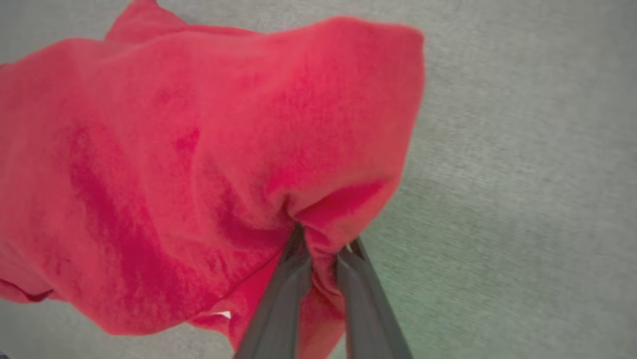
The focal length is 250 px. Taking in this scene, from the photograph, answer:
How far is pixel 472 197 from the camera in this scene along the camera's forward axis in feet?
0.45

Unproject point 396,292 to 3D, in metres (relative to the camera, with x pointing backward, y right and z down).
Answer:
(-0.135, 0.044, 0.063)

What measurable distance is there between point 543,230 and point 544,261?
0.02 m

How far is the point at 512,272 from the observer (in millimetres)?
129

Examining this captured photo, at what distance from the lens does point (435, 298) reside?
0.433 feet

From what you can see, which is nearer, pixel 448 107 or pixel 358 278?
pixel 358 278

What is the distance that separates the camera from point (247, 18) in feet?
0.55

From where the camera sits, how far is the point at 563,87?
14.1 centimetres

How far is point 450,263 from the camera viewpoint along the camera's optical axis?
133mm

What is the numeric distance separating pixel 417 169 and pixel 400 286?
6.6cm

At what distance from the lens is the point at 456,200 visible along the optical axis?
5.39 inches

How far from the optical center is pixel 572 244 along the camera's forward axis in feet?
0.42

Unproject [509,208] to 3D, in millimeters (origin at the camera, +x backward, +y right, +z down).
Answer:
(-134, 107, 16)

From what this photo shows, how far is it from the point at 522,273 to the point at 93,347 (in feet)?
0.93

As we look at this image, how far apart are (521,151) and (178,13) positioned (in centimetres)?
24.7

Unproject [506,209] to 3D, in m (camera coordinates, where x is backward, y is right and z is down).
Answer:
(-0.134, 0.105, 0.017)

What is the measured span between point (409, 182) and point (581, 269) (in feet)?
0.34

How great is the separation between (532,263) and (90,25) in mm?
345

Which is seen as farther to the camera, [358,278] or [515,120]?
[515,120]

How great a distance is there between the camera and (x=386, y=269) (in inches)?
5.36
